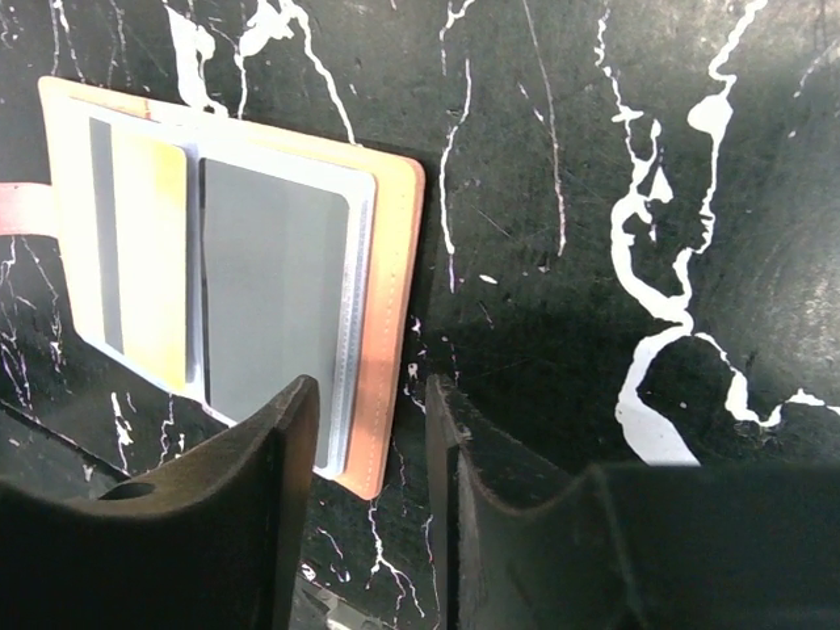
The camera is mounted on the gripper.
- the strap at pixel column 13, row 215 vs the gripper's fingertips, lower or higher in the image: Higher.
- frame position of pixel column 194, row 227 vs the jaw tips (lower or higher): Higher.
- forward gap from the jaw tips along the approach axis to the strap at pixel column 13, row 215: 4.2 in.
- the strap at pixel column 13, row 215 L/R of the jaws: Left.
